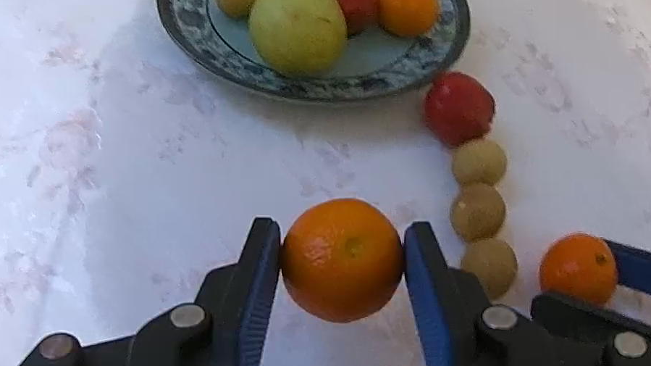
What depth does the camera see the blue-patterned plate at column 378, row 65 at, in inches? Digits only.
8.9
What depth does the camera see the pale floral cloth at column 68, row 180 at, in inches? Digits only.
6.4
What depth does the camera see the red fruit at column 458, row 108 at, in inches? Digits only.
7.5
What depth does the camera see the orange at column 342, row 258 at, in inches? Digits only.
4.3
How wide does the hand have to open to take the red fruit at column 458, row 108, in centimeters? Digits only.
3.2
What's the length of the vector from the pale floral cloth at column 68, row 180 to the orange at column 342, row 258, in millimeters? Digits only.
129
